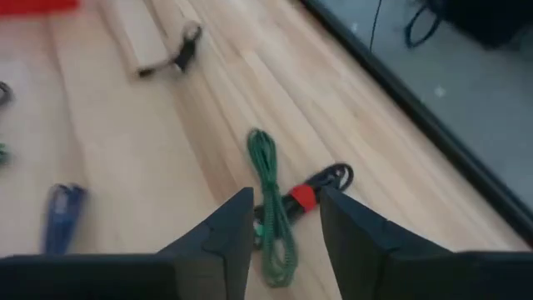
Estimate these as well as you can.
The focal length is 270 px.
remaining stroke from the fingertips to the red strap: 14 centimetres
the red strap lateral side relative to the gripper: right
